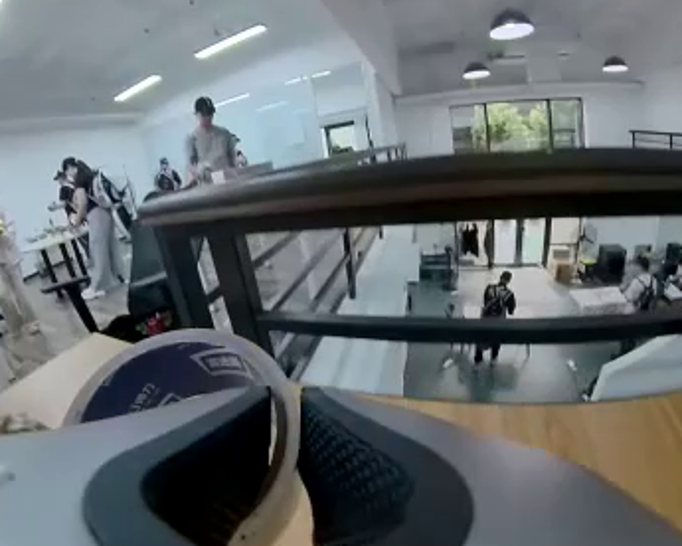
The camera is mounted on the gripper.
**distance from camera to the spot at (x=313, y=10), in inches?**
158.0 in

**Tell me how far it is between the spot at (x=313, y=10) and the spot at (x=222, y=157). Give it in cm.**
382.4 cm

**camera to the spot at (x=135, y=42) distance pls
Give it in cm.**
363.4 cm

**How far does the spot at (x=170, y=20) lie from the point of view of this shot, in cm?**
342.2 cm

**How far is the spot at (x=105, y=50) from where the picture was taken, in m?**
3.472 m

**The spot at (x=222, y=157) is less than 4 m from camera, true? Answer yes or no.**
Yes

